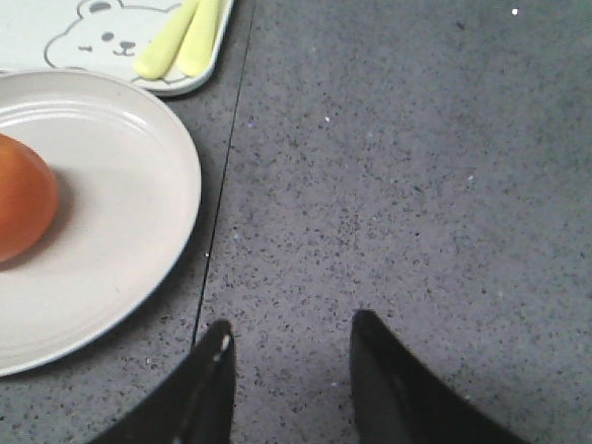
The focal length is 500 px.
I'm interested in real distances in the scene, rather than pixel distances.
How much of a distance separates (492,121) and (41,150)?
30.7 cm

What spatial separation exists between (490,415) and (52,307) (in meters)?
0.233

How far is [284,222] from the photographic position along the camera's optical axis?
0.305m

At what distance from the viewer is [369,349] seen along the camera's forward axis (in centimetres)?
9.5

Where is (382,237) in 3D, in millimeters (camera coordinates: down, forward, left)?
(9, 302, -52)

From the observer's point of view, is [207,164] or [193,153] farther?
[207,164]

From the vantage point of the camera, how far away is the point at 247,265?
28.9cm

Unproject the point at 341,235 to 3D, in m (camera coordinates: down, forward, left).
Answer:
(0.008, 0.302, -0.027)

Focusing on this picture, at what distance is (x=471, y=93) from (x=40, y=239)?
1.012ft

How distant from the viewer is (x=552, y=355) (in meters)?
0.270

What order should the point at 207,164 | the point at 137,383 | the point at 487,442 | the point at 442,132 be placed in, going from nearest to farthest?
the point at 487,442 → the point at 137,383 → the point at 207,164 → the point at 442,132

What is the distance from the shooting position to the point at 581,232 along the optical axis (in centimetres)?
31.0

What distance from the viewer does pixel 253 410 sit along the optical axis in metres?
0.248

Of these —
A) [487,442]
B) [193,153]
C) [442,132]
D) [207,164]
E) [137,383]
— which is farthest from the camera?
[442,132]

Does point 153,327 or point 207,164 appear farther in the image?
point 207,164

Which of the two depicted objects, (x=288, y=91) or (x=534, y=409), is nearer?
(x=534, y=409)

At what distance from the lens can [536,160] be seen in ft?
1.113

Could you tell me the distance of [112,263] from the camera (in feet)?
0.930

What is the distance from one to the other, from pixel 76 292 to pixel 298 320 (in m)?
0.122

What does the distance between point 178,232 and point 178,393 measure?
20.0 cm

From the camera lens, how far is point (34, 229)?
26.5 centimetres

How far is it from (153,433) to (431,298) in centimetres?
23.4

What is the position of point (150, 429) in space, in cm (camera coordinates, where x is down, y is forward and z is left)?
(3.0, 7.2, 2.1)
